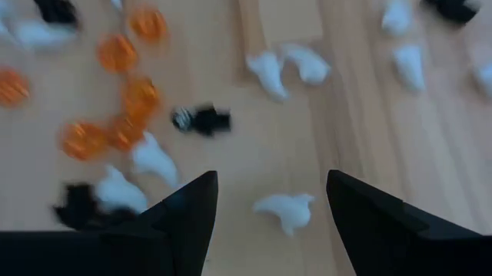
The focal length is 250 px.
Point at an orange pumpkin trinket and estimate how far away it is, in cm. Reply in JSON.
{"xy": [14, 84], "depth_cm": 15.6}
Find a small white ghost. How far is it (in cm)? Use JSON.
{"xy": [287, 206], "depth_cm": 14.7}
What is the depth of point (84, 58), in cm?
16.2
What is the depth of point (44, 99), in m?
0.155
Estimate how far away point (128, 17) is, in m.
0.170
